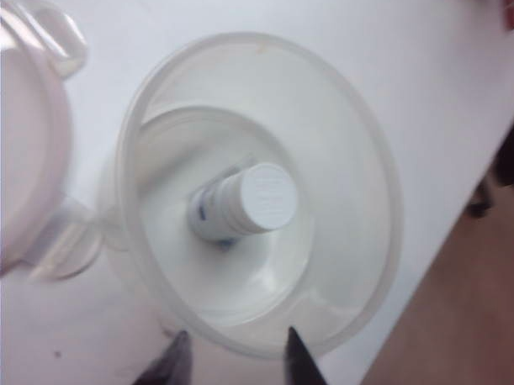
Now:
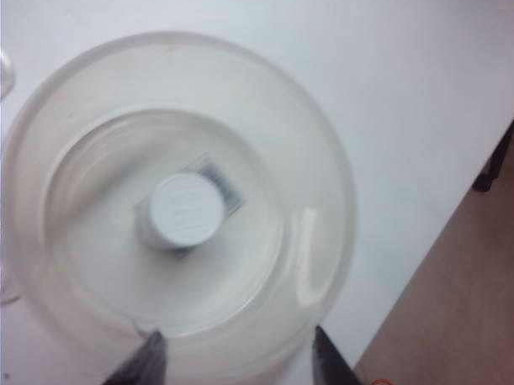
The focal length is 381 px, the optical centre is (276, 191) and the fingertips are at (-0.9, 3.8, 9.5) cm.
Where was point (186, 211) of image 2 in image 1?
[268, 198]
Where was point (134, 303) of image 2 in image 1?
[181, 288]
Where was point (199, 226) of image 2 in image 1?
[279, 213]
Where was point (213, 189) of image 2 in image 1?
[291, 181]
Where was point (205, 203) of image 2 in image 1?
[285, 193]
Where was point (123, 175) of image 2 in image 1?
[177, 164]
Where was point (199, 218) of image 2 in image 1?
[279, 206]
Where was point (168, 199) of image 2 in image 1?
[255, 184]
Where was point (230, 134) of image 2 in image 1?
[272, 140]
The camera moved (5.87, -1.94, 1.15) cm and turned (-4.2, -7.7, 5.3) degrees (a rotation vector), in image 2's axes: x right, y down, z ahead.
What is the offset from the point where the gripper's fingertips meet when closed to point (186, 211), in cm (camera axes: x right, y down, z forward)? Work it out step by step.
In image 1: (268, 198)
Lens distortion: small
With the camera's turn undone = (268, 198) rotated by (4.2, 7.7, -5.3) degrees = (319, 168)
Parallax in x = 319 − 186 = 133 px
Pixels from centre = 319 − 276 = 43 px
Depth = (focal length × move right − pixels from centre × move ahead) ÷ parallax = (381 × 5.87 − 43 × 1.15) ÷ 133 = (2236.47 − 49.45) ÷ 133 = 2187.02 ÷ 133 = 16.4 cm
Right of the camera = (x − centre x) × depth ÷ focal length = (186 − 276) × 16.4 ÷ 381 = -3.9 cm
Down from the camera = (y − centre y) × depth ÷ focal length = (211 − 191) × 16.4 ÷ 381 = 0.9 cm
From the fingertips = (right, down, depth) − fingertips = (-3.9, 0.9, 16.4) − (-0.9, 3.8, 9.5) = (-3.0, -2.9, 6.9) cm
Would the fingertips close on that exact spot? no
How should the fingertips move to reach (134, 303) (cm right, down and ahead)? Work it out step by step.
In image 1: (181, 288)
Lens distortion: small
With the camera's turn undone = (181, 288) rotated by (4.2, 7.7, -5.3) degrees = (243, 263)
Parallax in x = 243 − 134 = 109 px
Pixels from centre = 243 − 276 = -33 px
Depth = (focal length × move right − pixels from centre × move ahead) ÷ parallax = (381 × 5.87 − (-33) × 1.15) ÷ 109 = (2236.47 − (-37.95)) ÷ 109 = 2274.42 ÷ 109 = 20.9 cm
Right of the camera = (x − centre x) × depth ÷ focal length = (134 − 276) × 20.9 ÷ 381 = -7.8 cm
Down from the camera = (y − centre y) × depth ÷ focal length = (303 − 191) × 20.9 ÷ 381 = 6.1 cm
From the fingertips = (right, down, depth) − fingertips = (-7.8, 6.1, 20.9) − (-0.9, 3.8, 9.5) = (-6.9, 2.3, 11.4) cm
Would the fingertips close on that exact spot? no
